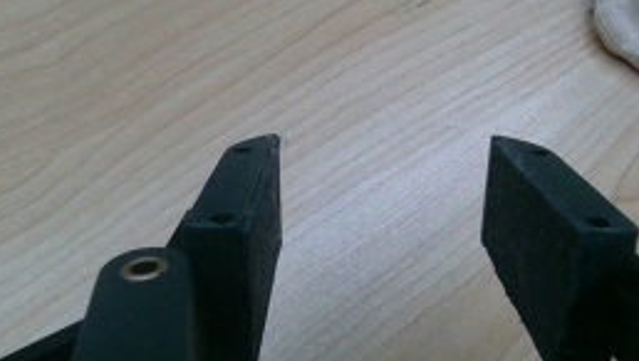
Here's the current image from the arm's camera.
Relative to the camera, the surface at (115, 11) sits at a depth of 23 cm.
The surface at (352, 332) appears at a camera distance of 15 cm.
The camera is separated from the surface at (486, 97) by 19 cm.
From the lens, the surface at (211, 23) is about 22 cm away.
